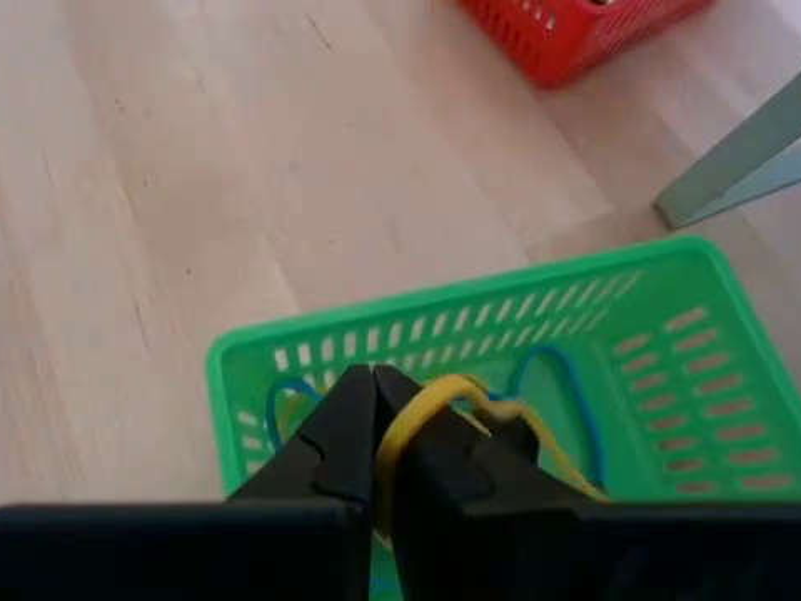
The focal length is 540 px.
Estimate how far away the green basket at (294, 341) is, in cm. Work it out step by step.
Physical size ≈ 15.7 cm
Edge pixels: (206, 373), (785, 367)
Apparent size = √((785 − 206)² + (373 − 367)²) = 579 px
Depth = focal length × physical size / apparent size = 540 × 15.7 / 579 = 14.6 cm
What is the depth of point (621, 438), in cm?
19.4
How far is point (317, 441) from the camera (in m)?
0.072
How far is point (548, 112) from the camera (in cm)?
25.0
